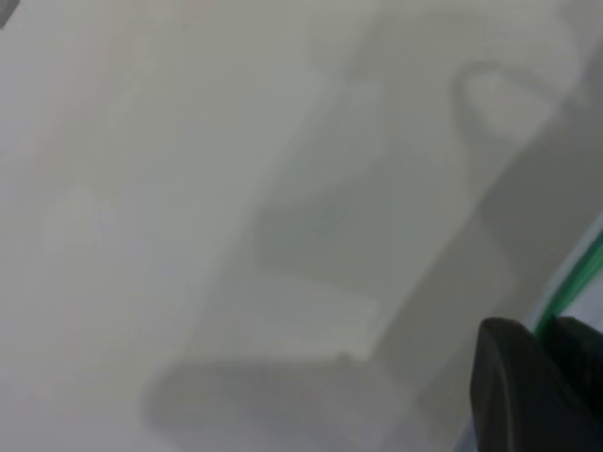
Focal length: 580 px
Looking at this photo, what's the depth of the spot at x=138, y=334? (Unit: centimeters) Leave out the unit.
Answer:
23.1
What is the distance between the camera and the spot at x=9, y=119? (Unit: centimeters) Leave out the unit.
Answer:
25.0
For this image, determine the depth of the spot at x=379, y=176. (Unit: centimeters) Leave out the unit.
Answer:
24.8
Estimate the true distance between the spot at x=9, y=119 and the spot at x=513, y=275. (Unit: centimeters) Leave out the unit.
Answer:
22.3
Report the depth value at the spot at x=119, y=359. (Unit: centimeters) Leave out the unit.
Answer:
22.9
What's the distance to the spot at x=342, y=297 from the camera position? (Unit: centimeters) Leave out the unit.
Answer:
23.6
